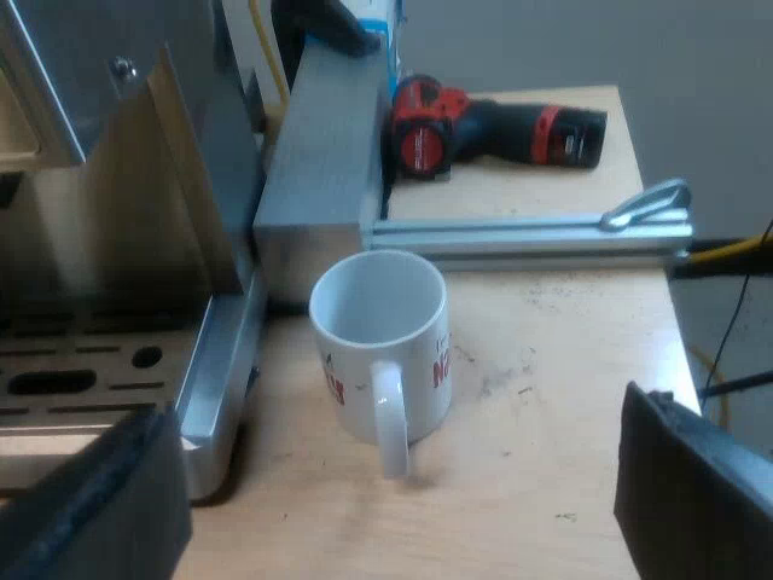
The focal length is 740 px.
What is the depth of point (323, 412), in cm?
49.3
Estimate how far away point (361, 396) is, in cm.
43.4
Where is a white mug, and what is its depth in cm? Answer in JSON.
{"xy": [381, 346], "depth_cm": 40.3}
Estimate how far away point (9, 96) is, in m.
0.30
